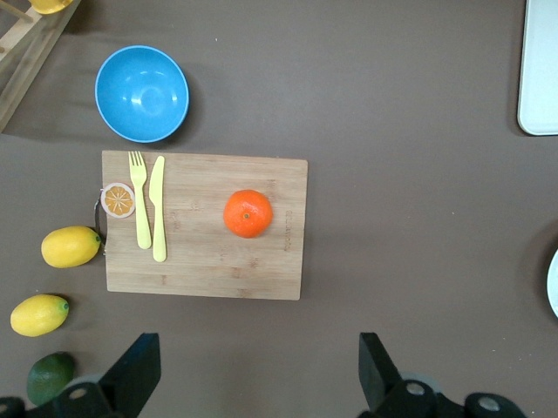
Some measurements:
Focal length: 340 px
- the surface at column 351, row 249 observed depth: 58 centimetres.
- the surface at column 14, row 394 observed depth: 62 centimetres.
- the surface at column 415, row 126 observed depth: 55 centimetres.
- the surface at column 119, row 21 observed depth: 52 centimetres.
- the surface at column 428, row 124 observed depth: 55 centimetres.
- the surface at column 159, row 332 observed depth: 60 centimetres.
